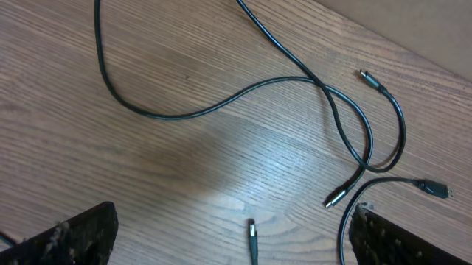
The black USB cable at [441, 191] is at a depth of 28.6 cm.
